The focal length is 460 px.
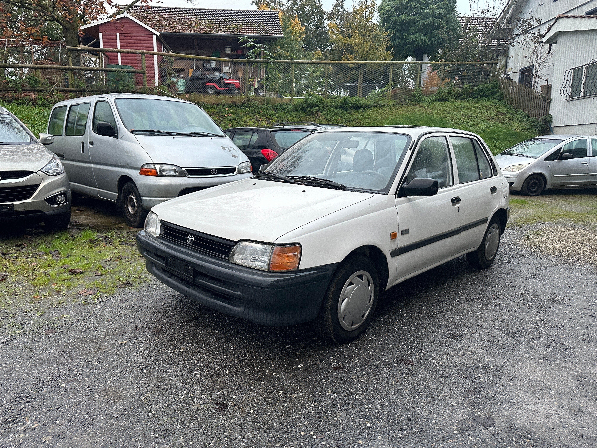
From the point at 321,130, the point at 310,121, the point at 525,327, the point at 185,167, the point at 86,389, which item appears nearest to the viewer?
the point at 86,389

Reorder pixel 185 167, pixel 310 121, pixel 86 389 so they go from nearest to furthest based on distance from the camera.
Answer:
pixel 86 389
pixel 185 167
pixel 310 121

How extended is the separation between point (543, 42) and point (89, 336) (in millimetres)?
21313

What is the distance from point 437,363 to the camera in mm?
3293

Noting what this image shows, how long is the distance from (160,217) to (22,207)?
303 cm

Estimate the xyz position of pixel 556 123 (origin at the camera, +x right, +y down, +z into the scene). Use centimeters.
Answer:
(1025, -400, 1816)

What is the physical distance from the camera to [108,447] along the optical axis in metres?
2.37

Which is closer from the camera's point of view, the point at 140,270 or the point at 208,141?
the point at 140,270

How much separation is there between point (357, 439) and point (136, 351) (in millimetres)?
1770

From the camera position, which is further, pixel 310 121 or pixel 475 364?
pixel 310 121

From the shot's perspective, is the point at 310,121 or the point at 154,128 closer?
the point at 154,128

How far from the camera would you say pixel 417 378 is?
309cm

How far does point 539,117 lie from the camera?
1909cm

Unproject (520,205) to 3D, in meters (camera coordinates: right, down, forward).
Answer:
(4.92, -0.42, 10.14)

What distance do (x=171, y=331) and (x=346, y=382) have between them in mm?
1502

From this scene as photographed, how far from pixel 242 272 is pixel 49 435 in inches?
54.7

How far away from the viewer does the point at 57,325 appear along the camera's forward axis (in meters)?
3.77

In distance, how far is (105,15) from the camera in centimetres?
2272

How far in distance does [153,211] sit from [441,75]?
21699 millimetres

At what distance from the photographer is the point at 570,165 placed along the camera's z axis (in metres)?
11.7

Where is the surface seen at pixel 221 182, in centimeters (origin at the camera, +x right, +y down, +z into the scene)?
(-112, -61, 666)

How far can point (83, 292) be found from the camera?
14.6 ft

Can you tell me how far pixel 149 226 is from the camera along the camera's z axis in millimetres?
3930
